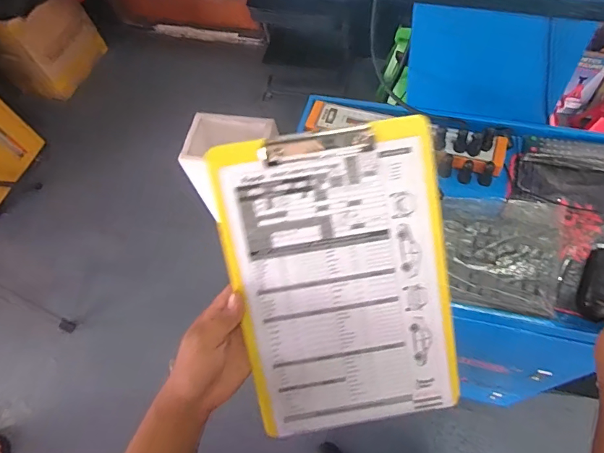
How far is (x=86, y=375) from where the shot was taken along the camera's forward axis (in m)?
1.722

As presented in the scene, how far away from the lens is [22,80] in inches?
87.35

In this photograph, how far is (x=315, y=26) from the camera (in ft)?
6.334

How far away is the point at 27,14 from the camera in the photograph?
6.735 feet

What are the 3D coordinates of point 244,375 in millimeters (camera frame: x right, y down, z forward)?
(-60, 166, 496)

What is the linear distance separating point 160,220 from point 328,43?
3.584 ft

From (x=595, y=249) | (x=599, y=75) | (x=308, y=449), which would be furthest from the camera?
(x=599, y=75)

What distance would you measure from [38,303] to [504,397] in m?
1.771

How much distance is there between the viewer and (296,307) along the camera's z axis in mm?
485

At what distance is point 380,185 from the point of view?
1.476 ft

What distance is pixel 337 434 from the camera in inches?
63.90

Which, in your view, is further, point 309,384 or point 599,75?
point 599,75

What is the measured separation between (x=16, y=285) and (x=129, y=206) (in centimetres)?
52.3

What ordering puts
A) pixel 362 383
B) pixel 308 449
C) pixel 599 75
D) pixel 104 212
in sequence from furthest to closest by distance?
pixel 104 212 → pixel 599 75 → pixel 308 449 → pixel 362 383

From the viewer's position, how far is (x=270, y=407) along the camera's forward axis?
20.11 inches

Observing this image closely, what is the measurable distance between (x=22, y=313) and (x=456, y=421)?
1.673 meters

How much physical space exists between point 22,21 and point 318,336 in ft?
7.321

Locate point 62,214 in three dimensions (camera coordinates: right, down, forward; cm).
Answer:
(-103.2, -5.4, 204.3)

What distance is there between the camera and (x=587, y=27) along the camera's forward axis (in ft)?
1.737

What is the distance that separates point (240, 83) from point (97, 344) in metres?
1.331

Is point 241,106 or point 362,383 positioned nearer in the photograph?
point 362,383

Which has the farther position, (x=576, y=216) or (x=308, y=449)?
(x=308, y=449)

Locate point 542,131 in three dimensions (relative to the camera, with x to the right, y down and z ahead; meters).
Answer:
(0.428, -0.169, 0.712)
